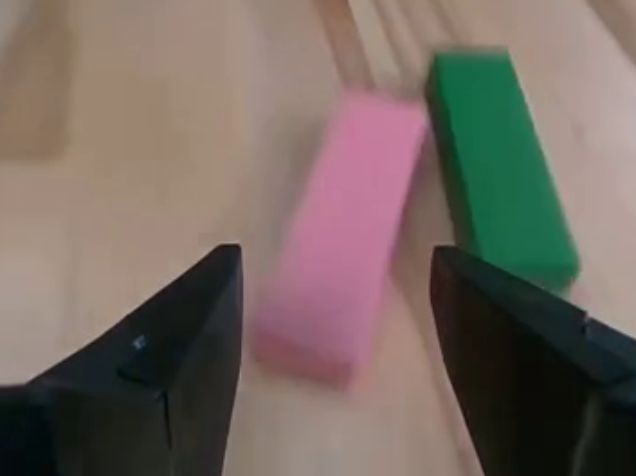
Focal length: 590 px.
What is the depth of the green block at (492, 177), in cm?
14.8
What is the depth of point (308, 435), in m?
0.122
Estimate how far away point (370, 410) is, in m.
0.125
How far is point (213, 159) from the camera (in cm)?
16.7
